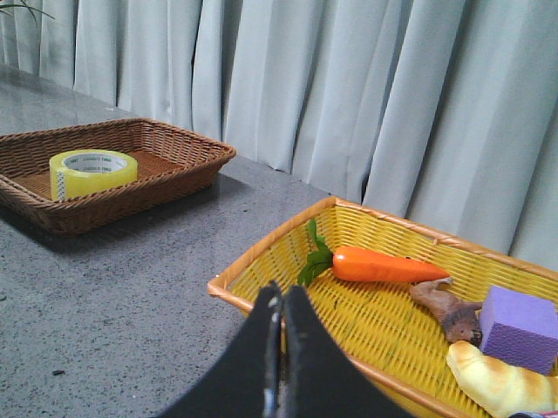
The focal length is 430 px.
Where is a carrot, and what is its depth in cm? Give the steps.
Position in the image: (351, 263)
Opposite edges: (310, 252), (445, 277)
Size in the image = sqrt((445 - 310)^2 + (277 - 252)^2) = 137 px
True size: about 16.2 cm
Depth = focal length * true size / size in the image = 430 * 16.2 / 137 = 50.8 cm
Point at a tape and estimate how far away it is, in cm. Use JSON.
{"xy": [72, 170], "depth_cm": 54.5}
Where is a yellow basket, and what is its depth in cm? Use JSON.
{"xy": [392, 339], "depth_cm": 43.4}
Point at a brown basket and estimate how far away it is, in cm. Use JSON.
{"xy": [163, 174], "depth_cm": 57.4}
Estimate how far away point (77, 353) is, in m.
0.37
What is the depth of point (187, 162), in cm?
75.7
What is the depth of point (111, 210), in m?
0.54
